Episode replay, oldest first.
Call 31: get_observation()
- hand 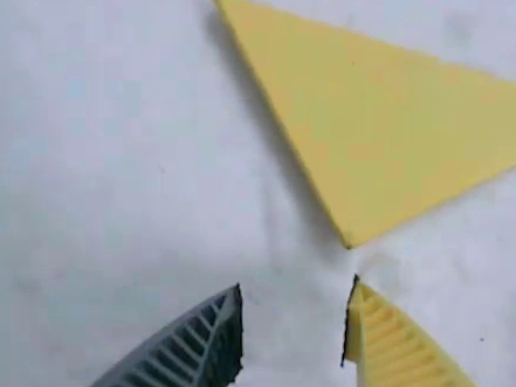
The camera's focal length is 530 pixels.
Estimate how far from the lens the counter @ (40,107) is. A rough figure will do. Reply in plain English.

It's about 5 inches away.

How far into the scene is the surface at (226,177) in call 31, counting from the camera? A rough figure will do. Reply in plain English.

Roughly 5 inches from the viewpoint.

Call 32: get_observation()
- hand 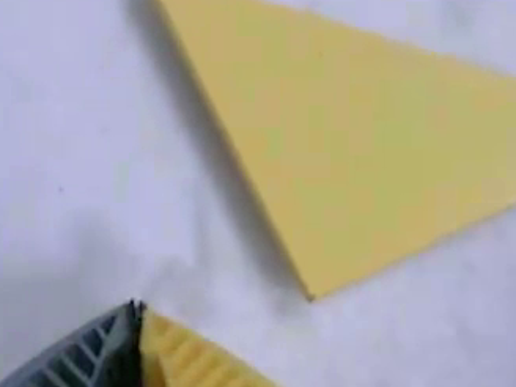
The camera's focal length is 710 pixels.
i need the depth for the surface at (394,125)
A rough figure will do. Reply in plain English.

Close to 5 inches.

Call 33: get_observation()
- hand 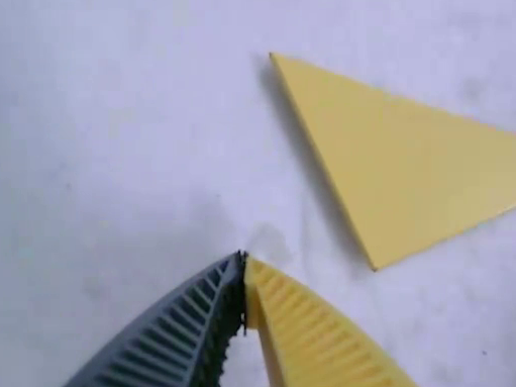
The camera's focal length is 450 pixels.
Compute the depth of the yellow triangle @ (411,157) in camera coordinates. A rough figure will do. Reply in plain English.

5 inches from the camera.

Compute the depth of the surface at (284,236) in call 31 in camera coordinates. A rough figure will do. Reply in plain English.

Looks like 5 inches.

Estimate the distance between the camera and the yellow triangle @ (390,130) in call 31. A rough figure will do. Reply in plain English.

It's 5 inches away.

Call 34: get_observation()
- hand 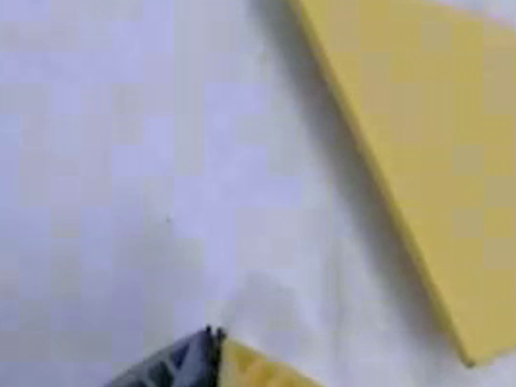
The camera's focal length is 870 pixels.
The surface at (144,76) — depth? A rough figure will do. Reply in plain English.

6 inches or so.

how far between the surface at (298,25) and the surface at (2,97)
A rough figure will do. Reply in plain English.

Roughly 2 inches in a straight line.

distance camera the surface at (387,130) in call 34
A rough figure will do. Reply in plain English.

That's 5 inches.

